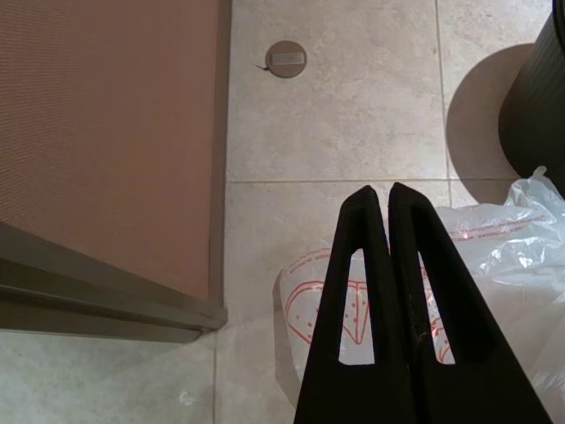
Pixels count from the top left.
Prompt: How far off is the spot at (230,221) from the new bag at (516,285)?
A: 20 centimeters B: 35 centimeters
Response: B

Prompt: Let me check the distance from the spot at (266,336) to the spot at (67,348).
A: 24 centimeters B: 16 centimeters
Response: A

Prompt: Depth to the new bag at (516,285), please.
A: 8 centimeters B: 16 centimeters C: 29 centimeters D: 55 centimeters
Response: D

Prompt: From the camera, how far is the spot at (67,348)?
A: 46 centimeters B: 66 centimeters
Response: B

